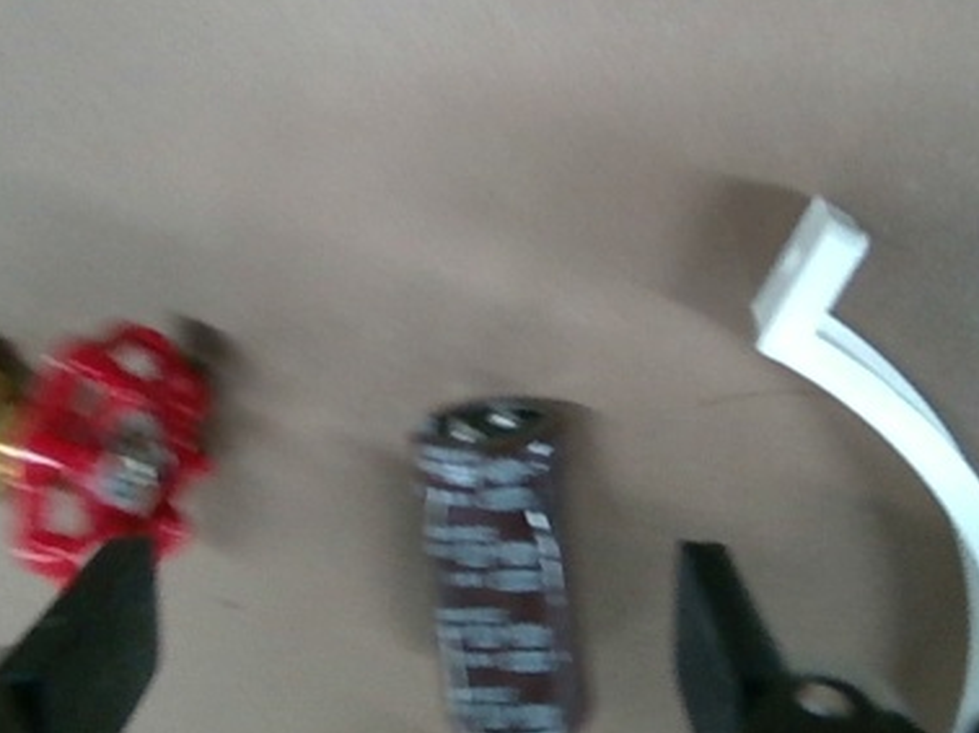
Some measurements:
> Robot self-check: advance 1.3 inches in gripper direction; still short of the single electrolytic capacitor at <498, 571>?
Nope
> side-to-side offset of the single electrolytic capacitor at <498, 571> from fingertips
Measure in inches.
Right 0.6 inches
